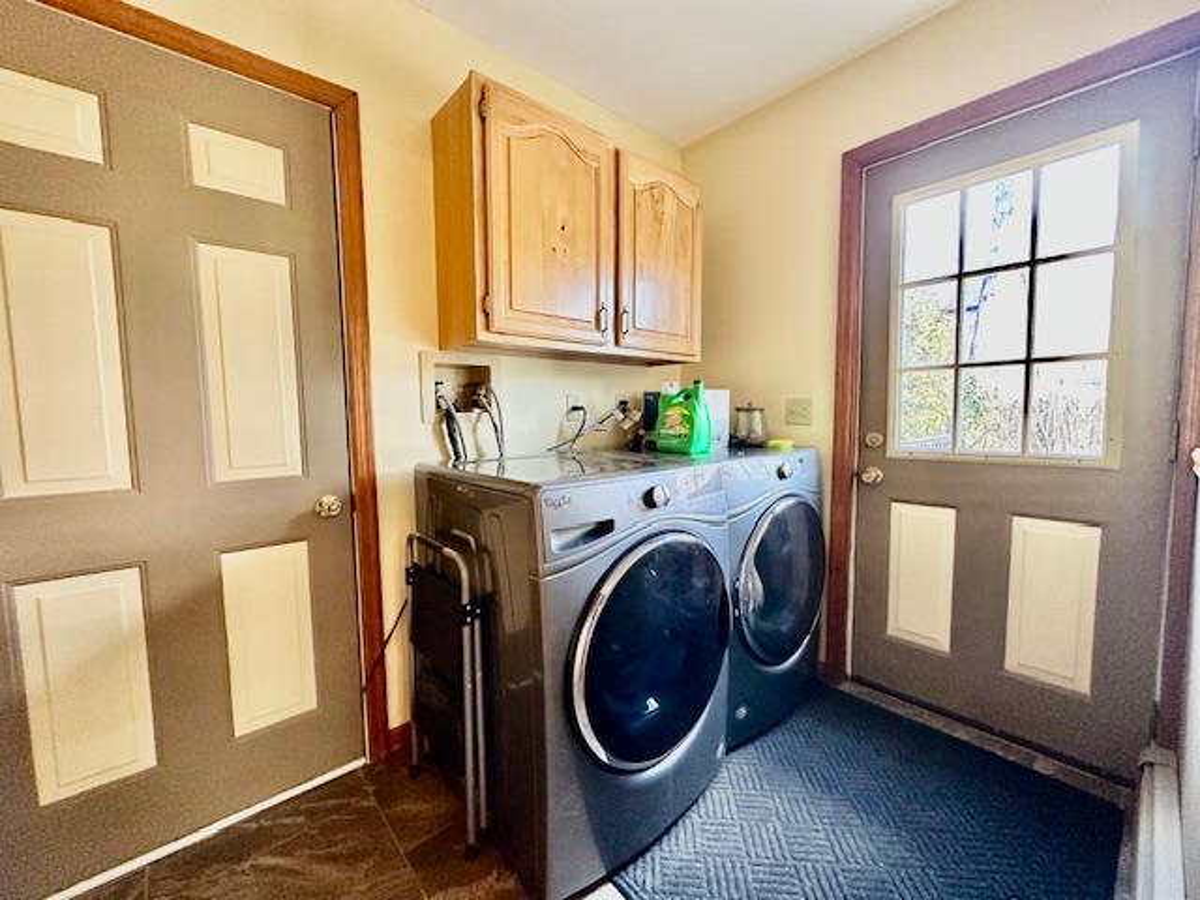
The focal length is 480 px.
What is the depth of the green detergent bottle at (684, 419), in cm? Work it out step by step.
Edges: (695, 380), (695, 457)
Actual size ≈ 27.3 cm
Size in pixels = 457 − 380 = 77 px
Depth = focal length × actual size ÷ size in pixels = 480 × 27.3 ÷ 77 = 170.2 cm
